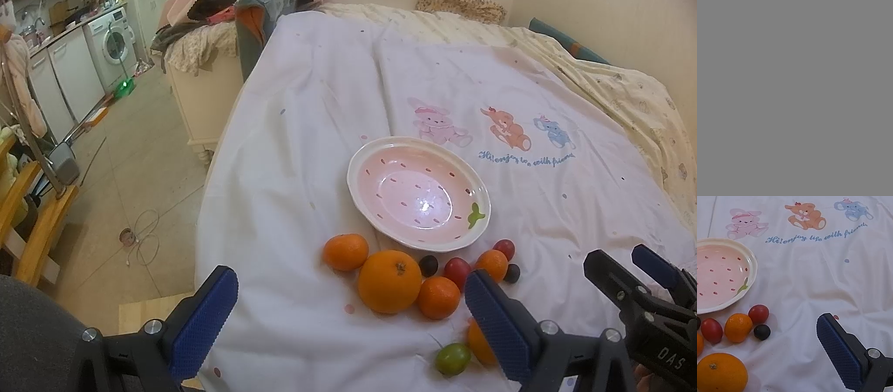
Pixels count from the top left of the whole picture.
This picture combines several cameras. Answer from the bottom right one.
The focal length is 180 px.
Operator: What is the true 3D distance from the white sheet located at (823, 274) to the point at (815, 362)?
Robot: 17 cm
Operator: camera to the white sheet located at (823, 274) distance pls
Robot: 35 cm
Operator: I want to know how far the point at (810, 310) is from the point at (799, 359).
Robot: 9 cm
